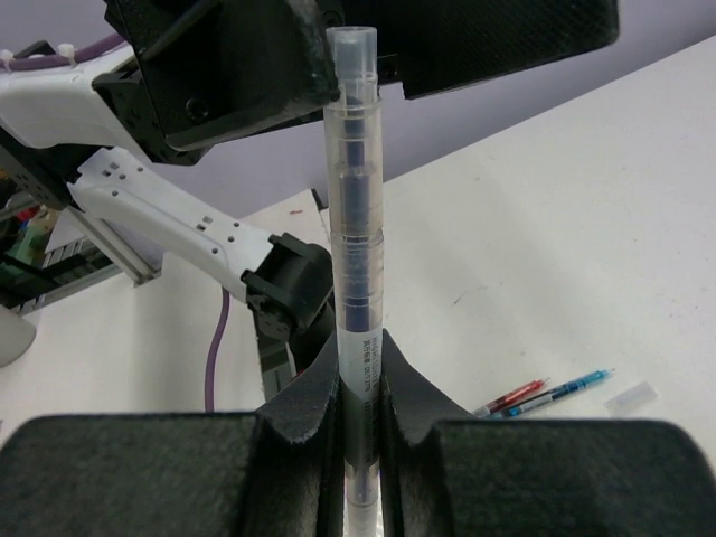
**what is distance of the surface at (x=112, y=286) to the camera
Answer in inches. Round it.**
28 inches

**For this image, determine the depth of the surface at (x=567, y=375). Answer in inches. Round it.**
16 inches

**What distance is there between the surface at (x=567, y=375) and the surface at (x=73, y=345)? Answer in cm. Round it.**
67 centimeters

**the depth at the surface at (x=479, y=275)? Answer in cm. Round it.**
52 centimeters

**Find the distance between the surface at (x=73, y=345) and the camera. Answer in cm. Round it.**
65 centimeters

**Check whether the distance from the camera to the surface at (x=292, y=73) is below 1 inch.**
no

